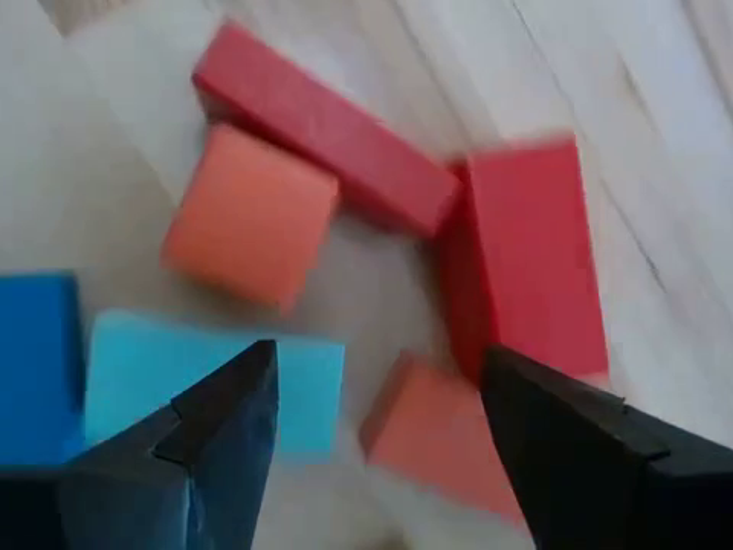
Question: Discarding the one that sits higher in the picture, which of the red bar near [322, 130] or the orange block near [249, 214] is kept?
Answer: the orange block

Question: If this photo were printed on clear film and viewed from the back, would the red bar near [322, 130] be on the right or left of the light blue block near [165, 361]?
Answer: left

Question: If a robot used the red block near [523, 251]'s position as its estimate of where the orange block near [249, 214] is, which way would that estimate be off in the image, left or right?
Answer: right

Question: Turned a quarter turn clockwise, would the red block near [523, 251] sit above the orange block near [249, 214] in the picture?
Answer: no

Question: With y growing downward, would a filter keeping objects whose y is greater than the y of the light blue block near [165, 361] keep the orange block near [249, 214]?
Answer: no

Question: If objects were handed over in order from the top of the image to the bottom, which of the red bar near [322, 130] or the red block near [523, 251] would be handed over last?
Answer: the red block

